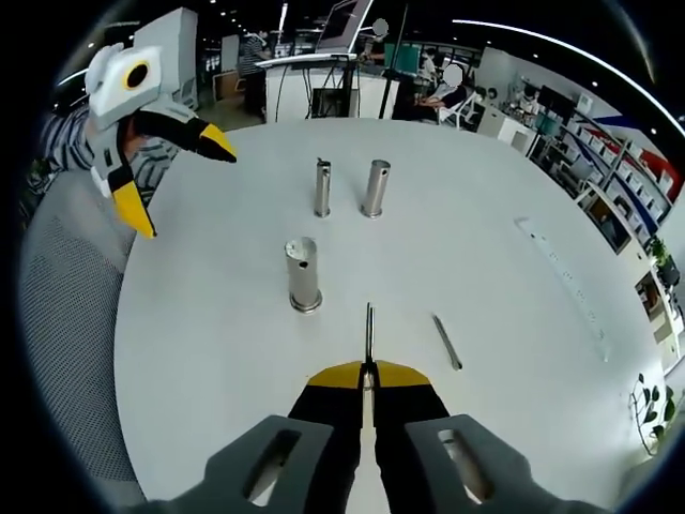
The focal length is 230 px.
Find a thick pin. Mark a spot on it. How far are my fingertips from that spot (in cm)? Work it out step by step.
Where the fingertips would meet: pixel (363, 365), depth ~ 12.5 cm
Thick pin: pixel (302, 274), depth ~ 14.3 cm
Forward = object depth - fingertip depth = 14.3 - 12.5 = 1.8 cm
Right of the fingertips ~ -3.9 cm
Down from the fingertips ~ -5.4 cm
Distance = sqrt(forward**2 + right**2 + down**2) = sqrt(1.8**2 + (-3.9)**2 + (-5.4)**2) = 6.9 cm
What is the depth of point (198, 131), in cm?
14.6
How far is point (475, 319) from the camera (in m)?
0.192
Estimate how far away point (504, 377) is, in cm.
15.6
